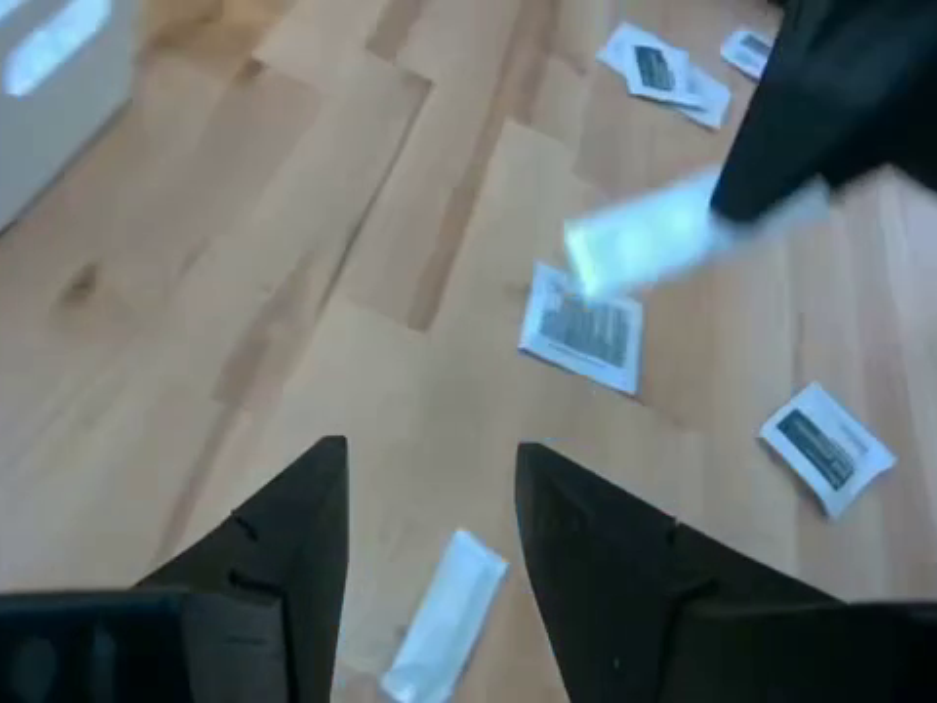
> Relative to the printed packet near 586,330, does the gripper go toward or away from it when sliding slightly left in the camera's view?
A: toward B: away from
B: away from
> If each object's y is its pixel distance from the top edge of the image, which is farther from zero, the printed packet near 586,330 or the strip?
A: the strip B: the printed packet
A: the strip
